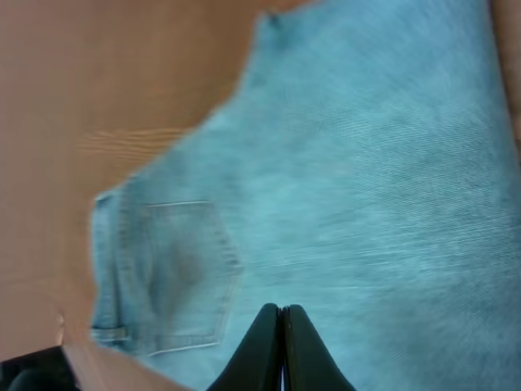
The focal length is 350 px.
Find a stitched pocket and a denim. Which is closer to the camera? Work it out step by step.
Stitched pocket: at (193, 267), depth ≈ 30.0 cm
Denim: at (333, 202), depth ≈ 17.1 cm
Compare the depths: 17.1 < 30.0
Closer to the camera: denim
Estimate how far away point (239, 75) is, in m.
0.295
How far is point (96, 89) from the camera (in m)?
0.629
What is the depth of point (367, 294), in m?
0.151
